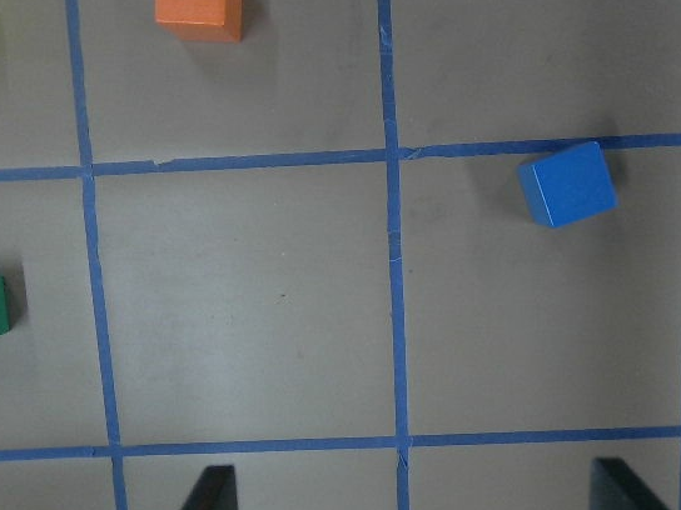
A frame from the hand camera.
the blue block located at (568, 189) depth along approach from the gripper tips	259 millimetres
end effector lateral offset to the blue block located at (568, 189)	Right: 130 millimetres
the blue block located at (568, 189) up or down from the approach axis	Up
